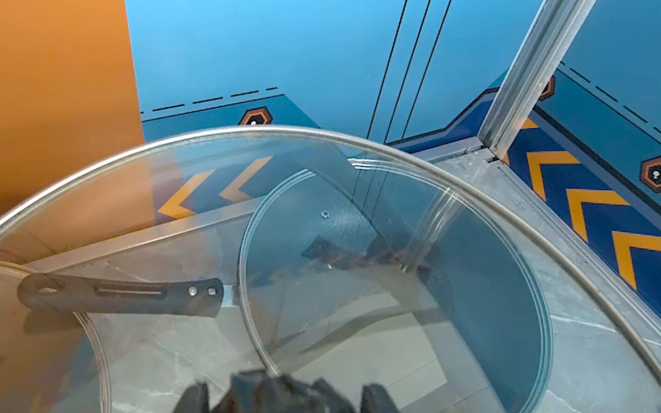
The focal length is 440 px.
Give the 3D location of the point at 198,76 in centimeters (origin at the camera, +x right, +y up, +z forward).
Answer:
(-14.3, 13.1, 44.9)

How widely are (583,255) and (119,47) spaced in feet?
2.144

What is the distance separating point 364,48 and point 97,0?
0.312 m

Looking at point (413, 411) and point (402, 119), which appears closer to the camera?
point (413, 411)

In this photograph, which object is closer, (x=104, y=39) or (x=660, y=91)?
(x=104, y=39)

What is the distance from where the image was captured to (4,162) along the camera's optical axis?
407mm

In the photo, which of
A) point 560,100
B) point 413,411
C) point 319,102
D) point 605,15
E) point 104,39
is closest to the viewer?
point 413,411

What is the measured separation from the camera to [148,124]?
46.2 cm

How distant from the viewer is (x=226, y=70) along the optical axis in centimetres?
46.2

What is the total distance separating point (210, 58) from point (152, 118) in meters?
0.090

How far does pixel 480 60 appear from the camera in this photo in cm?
67.7

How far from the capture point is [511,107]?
0.756 metres

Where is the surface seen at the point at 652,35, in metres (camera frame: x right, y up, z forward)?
(0.403, 0.206, 0.583)

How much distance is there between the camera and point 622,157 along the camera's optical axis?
2.167ft

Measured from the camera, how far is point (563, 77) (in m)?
0.696

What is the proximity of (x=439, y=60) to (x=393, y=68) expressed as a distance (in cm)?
8.2

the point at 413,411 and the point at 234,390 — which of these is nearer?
the point at 234,390

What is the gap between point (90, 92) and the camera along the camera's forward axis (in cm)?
40.2

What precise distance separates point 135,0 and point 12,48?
0.109m

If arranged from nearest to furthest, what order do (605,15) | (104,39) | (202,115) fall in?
(104,39) → (202,115) → (605,15)

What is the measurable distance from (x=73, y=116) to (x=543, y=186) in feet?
2.346

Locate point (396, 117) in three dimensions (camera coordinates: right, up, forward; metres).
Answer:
(0.095, 0.129, 0.671)

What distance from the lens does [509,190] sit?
0.711 meters
